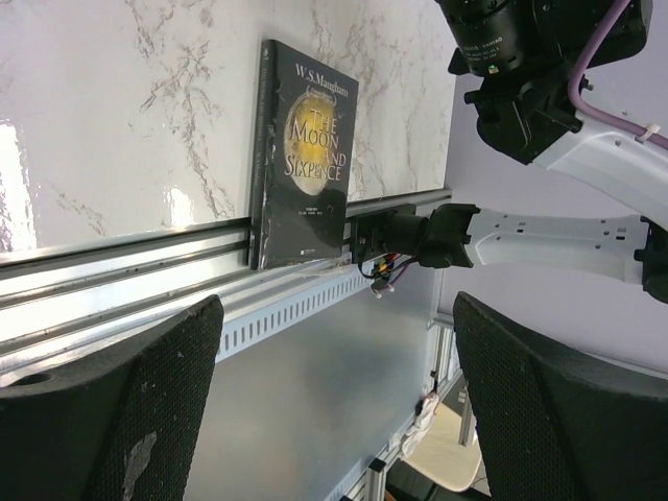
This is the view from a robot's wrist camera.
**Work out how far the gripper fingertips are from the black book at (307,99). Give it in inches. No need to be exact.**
13

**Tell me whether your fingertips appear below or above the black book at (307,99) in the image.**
below

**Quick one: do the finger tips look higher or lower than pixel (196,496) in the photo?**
higher

